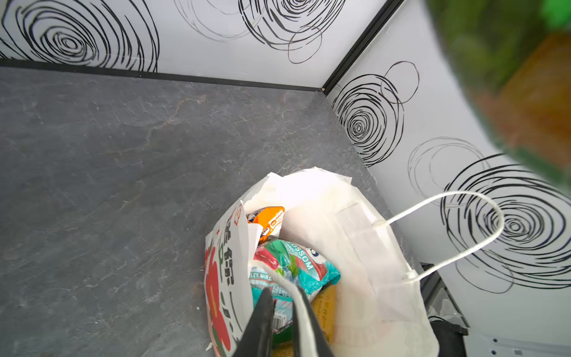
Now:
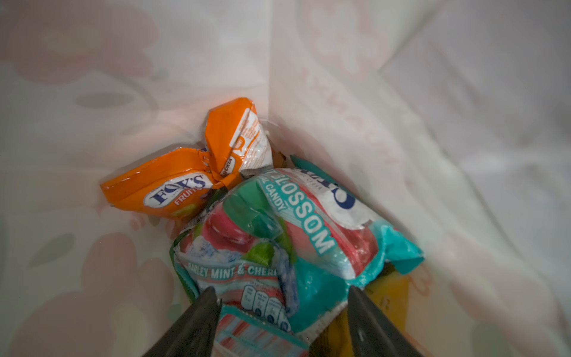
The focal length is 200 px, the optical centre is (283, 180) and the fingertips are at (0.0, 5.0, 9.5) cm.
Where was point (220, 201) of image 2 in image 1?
[262, 246]
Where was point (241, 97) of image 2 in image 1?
[281, 206]
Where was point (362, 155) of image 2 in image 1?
[324, 233]
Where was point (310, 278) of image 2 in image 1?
[305, 277]
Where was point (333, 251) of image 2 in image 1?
[312, 269]
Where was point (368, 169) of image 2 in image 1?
[324, 242]
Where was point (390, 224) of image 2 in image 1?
[331, 263]
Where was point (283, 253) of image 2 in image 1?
[291, 271]
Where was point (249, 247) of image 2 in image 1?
[277, 267]
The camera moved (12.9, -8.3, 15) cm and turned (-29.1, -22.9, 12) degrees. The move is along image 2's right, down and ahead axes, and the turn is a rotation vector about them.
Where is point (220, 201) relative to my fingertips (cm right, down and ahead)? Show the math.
In image 1: (262, 246)
Lens distortion: small
Without the rotation = (262, 246) rotated by (29.1, 22.9, -12) degrees = (348, 136)
Shift in x = 348 - 220 = 128 px
Pixels from centre = 348 - 283 = 65 px
Depth = (focal length × move right - pixels from centre × move ahead) / shift = (200 × 12.9 - 65 × 15) / 128 = (2580 - 975) / 128 = 1605 / 128 = 12.5 cm
Right of the camera = (x - centre x) × depth / focal length = (220 - 283) × 12.5 / 200 = -3.9 cm
Down from the camera = (y - centre y) × depth / focal length = (201 - 180) × 12.5 / 200 = 1.3 cm
Offset = (right, down, depth) - fingertips = (-3.9, 1.3, 12.5) - (0.0, 5.0, 9.5) = (-3.9, -3.7, 3.0) cm
Between the fingers? no
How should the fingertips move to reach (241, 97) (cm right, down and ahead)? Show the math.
In image 1: (281, 206)
Lens distortion: small
Without the rotation = (281, 206) rotated by (29.1, 22.9, -12) degrees = (364, 87)
Shift in x = 364 - 241 = 123 px
Pixels from centre = 364 - 283 = 81 px
Depth = (focal length × move right - pixels from centre × move ahead) / shift = (200 × 12.9 - 81 × 15) / 123 = (2580 - 1215) / 123 = 1365 / 123 = 11.1 cm
Right of the camera ≈ -2.4 cm
Down from the camera ≈ -4.4 cm
Offset = (right, down, depth) - fingertips = (-2.4, -4.4, 11.1) - (0.0, 5.0, 9.5) = (-2.4, -9.4, 1.6) cm
Between the fingers? no
